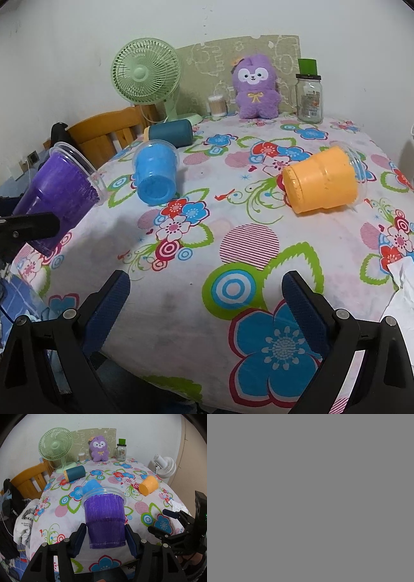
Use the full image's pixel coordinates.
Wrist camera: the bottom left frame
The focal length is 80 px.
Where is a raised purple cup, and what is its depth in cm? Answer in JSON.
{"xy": [105, 521], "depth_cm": 9.6}
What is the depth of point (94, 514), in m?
0.101
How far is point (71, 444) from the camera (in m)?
0.347
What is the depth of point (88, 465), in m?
0.503
